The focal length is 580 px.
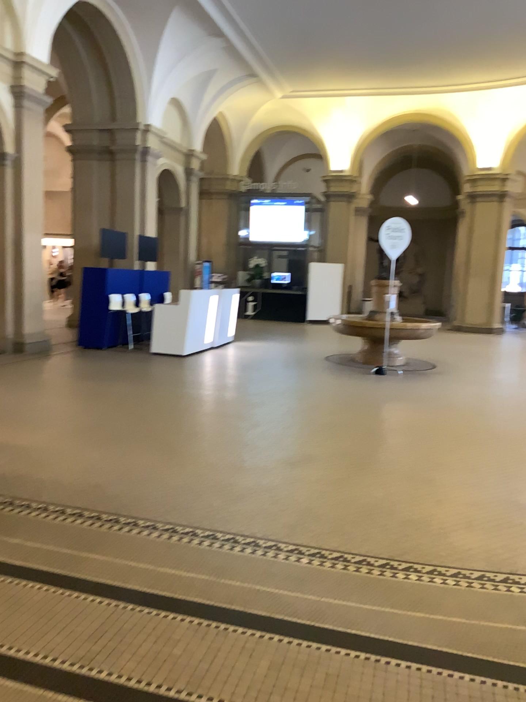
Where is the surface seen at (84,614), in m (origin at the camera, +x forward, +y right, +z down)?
(2.54, -0.77, 1.18)

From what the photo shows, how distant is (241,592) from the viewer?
278 cm

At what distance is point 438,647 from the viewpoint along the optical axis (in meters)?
2.44

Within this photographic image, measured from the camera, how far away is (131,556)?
3.07 m

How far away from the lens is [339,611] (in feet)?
8.72

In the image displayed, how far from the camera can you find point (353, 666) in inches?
90.5

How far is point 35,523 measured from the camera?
3398 mm

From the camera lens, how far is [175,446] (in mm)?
4883

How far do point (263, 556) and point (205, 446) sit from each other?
1871 mm

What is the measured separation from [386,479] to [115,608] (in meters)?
2.41

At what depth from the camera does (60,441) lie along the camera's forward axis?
4.78 m

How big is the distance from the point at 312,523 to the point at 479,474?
171 centimetres

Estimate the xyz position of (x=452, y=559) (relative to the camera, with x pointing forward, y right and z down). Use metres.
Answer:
(3.20, 1.04, 1.18)

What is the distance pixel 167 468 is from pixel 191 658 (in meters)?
2.18

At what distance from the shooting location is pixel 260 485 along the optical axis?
165 inches

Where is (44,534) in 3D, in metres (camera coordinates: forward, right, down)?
(3.27, -1.22, 1.07)
